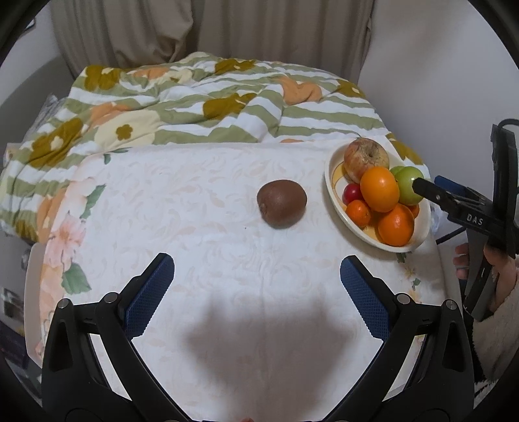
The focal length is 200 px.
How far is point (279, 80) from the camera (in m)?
0.762
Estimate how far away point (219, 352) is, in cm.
16.0
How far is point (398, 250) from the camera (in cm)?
19.8
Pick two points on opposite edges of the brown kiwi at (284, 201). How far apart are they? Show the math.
True size ≈ 6.0 cm
Edges: (260, 210), (306, 195)
Apparent size = √((306 − 260)² + (210 − 195)²) = 48 px
